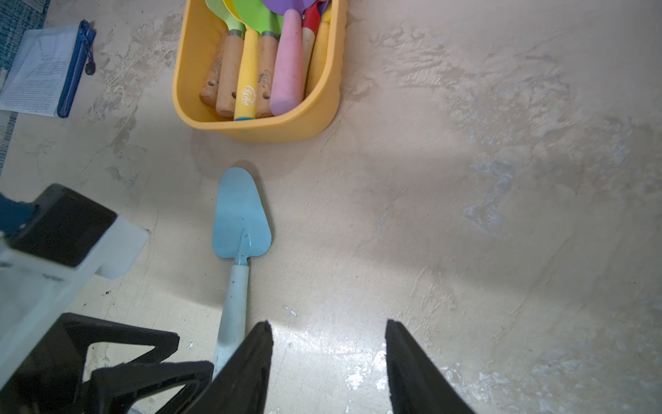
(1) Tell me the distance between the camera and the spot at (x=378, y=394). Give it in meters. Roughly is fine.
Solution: From the viewpoint of this photo, the spot at (x=378, y=394) is 0.20 meters away.
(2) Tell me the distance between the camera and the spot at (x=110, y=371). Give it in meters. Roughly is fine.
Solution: From the viewpoint of this photo, the spot at (x=110, y=371) is 0.12 meters away.
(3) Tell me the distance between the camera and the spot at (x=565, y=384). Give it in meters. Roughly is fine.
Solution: From the viewpoint of this photo, the spot at (x=565, y=384) is 0.16 meters away.
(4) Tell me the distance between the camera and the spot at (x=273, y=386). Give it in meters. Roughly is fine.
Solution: From the viewpoint of this photo, the spot at (x=273, y=386) is 0.23 meters away.
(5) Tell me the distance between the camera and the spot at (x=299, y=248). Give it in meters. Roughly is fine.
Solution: From the viewpoint of this photo, the spot at (x=299, y=248) is 0.24 meters away.
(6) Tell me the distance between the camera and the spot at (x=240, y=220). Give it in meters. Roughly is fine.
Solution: From the viewpoint of this photo, the spot at (x=240, y=220) is 0.26 meters away.
